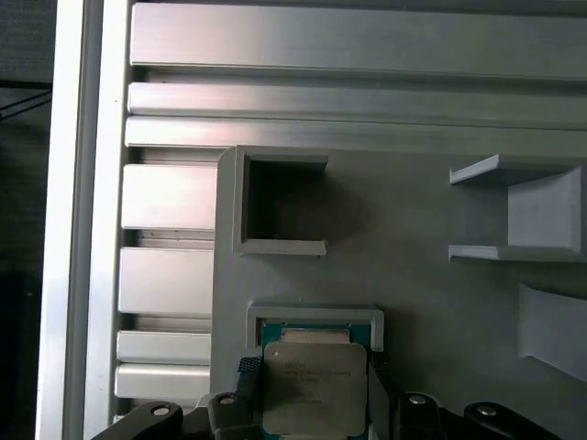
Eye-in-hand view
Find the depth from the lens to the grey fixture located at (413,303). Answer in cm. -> Approximately 16.6 cm
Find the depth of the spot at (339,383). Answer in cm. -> Approximately 14.7 cm
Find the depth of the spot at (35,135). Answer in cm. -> Approximately 104.3 cm
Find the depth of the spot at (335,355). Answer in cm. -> Approximately 14.7 cm
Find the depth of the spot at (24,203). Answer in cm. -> Approximately 103.2 cm
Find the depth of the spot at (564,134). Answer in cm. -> Approximately 17.6 cm
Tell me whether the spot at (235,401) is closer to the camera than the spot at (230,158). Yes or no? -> Yes
